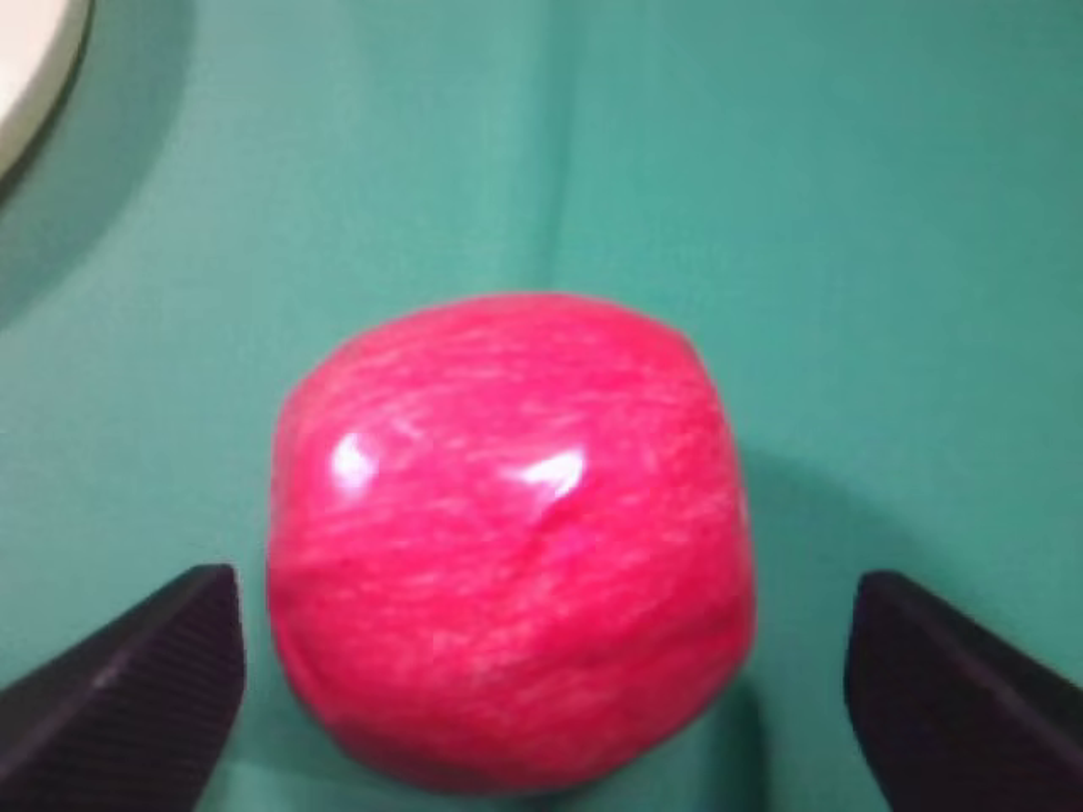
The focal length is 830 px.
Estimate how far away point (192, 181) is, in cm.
20.1
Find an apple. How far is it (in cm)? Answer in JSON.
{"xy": [508, 542], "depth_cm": 9.8}
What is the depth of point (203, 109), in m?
0.206
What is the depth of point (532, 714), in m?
0.099
